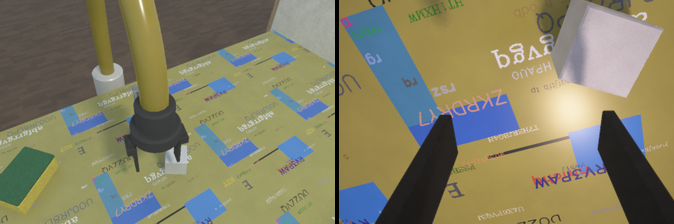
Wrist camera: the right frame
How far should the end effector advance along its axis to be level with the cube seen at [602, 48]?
About 30 mm.
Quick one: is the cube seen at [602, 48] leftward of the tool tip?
Nope.
